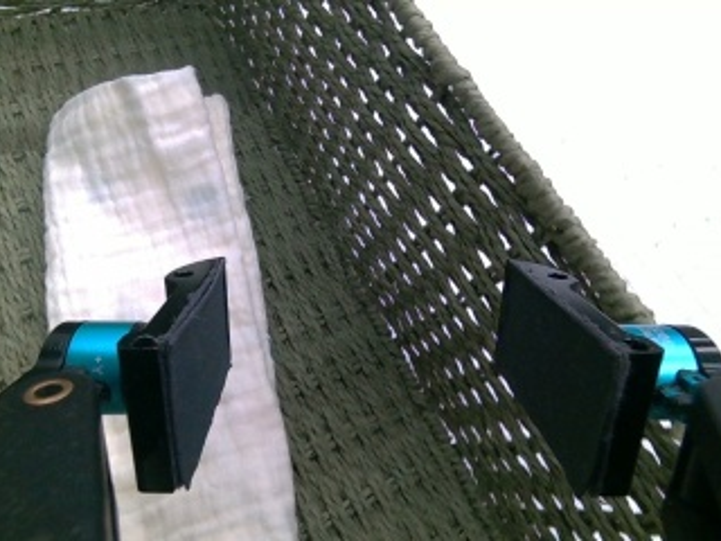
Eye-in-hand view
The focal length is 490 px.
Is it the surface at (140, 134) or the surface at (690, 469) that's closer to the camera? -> The surface at (690, 469).
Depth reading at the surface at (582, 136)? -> 35.1 cm.
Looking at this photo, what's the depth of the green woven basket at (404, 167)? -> 17.4 cm.
